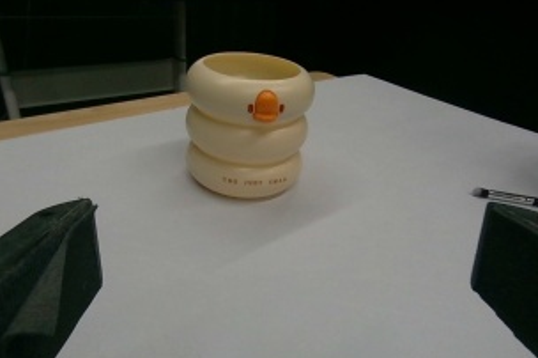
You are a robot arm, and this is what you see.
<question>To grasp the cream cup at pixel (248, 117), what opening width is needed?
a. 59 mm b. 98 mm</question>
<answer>b</answer>
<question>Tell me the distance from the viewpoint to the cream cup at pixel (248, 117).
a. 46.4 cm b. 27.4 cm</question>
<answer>b</answer>
